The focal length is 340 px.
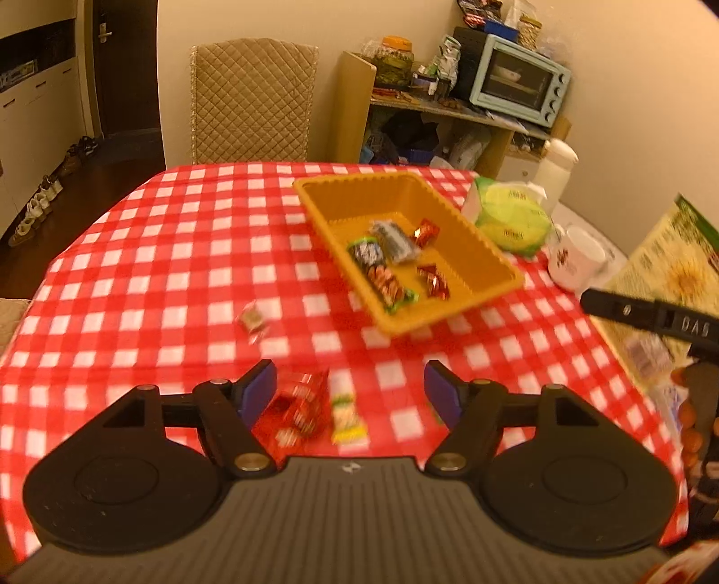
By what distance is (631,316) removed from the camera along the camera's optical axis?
16.7 centimetres

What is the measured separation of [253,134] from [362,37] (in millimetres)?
592

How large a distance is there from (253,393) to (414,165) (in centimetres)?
130.1

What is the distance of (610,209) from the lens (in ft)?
3.21

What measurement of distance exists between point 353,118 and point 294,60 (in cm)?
29.9

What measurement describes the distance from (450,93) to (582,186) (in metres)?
0.66

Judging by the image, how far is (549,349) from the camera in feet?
1.28

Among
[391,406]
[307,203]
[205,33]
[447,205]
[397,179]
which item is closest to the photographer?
[391,406]

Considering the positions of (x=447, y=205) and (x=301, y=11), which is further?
(x=301, y=11)

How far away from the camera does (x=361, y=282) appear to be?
0.33 metres

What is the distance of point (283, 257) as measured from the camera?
0.43 m

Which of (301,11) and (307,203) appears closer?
(307,203)

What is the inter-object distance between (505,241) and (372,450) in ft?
1.30

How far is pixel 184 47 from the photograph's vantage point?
92.0 centimetres

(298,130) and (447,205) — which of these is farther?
(298,130)

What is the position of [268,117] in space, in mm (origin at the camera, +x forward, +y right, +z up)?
(1048, -291, 585)

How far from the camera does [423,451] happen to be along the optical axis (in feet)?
0.93

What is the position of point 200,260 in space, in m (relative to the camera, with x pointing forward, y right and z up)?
(0.407, -0.197, 0.031)

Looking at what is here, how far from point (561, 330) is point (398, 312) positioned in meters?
0.26

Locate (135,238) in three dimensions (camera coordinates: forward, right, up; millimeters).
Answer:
(411, -314, 66)

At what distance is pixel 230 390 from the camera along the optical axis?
101 mm

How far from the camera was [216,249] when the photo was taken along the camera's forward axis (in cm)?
42.4

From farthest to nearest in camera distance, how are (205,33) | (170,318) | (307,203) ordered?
(205,33) > (307,203) > (170,318)
